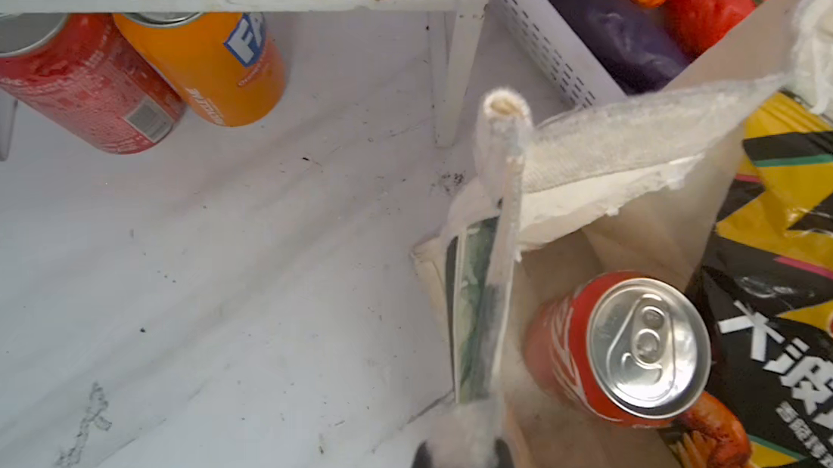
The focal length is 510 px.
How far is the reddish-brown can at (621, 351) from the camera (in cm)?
21.4
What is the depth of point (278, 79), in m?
0.330
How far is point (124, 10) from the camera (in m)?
0.191
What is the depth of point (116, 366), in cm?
29.9
